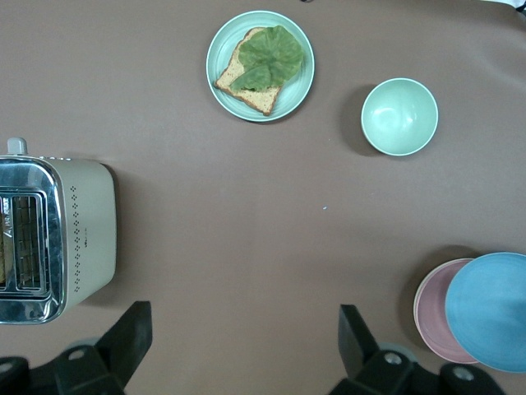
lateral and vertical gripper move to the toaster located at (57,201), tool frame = 29.0 cm to the left, 3.6 cm up
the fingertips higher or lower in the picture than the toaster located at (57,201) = lower
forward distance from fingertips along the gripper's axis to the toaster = 29.6 cm
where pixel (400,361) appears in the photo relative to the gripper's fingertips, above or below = below
